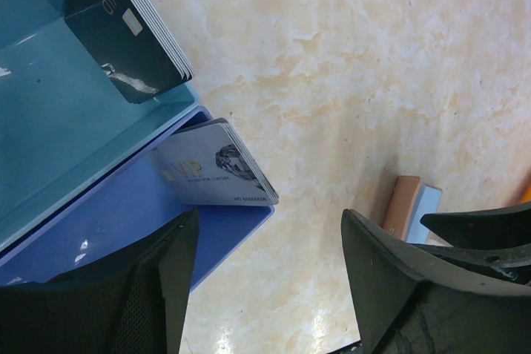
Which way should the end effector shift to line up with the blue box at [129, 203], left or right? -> left
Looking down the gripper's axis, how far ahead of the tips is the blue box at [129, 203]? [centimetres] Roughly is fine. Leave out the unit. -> 4
